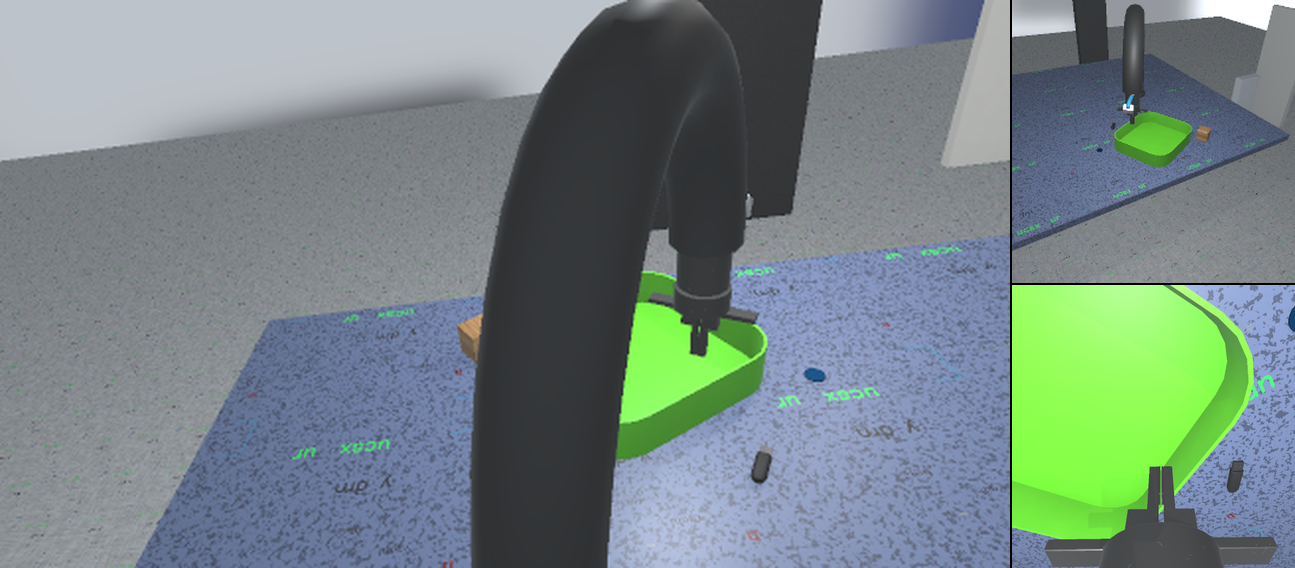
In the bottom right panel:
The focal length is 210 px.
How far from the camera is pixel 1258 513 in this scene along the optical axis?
292 mm

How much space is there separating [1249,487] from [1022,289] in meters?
0.30

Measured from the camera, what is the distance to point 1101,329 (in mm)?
169

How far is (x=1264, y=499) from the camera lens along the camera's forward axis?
10.92 inches

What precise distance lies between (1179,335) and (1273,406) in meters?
0.12

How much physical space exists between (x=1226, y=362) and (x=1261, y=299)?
0.161 feet

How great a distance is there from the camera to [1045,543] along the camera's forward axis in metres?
0.34

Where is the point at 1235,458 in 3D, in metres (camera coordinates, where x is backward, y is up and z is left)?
(-0.239, -0.037, -0.095)

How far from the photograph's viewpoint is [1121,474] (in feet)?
0.82

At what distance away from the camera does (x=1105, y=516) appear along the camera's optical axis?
27.1 cm

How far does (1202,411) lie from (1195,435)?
0.03 meters

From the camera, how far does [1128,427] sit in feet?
0.71

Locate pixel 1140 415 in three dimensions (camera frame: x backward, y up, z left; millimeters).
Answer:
(-209, 10, 13)

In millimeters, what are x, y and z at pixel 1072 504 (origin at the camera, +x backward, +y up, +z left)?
(-268, -99, 102)

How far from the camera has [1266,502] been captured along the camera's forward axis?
28.0 centimetres

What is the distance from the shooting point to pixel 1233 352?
15.6 centimetres

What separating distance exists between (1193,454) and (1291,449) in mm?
129
